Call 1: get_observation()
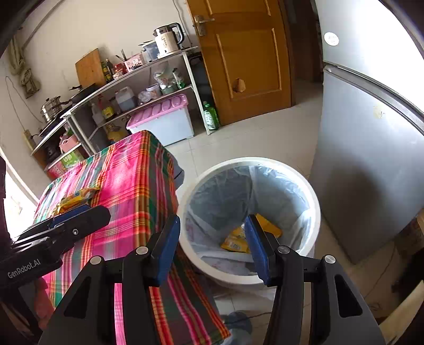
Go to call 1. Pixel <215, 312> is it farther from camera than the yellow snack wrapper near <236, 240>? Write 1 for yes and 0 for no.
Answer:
0
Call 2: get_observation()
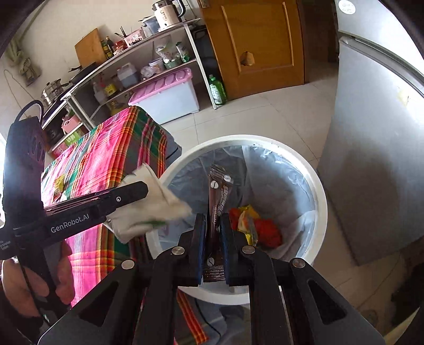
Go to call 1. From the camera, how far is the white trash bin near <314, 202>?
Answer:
0.228 metres
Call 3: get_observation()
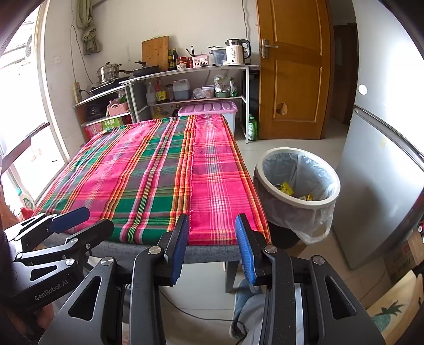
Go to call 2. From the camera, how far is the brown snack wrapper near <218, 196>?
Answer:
0.124 metres
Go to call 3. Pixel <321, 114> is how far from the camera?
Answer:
1.332 metres
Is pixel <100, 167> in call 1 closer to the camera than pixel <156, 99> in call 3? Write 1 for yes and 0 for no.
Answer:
1
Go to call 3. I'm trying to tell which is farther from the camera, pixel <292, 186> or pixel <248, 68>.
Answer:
pixel <248, 68>
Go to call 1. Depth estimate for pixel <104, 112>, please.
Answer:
1.192 metres
